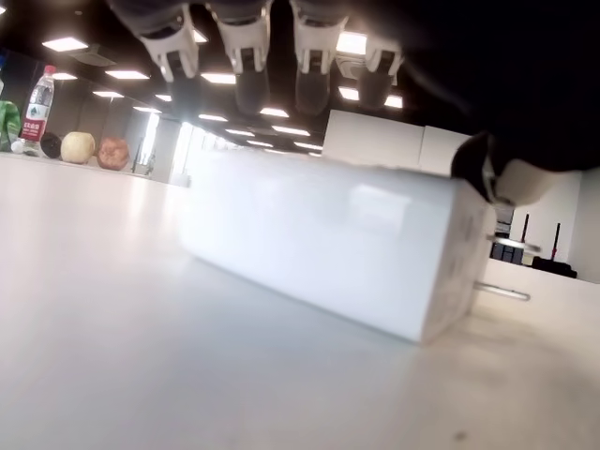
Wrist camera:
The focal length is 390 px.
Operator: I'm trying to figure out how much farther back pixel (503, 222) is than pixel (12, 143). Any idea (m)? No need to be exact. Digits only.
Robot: 4.1
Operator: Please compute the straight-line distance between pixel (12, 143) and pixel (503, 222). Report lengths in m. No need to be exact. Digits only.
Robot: 5.3
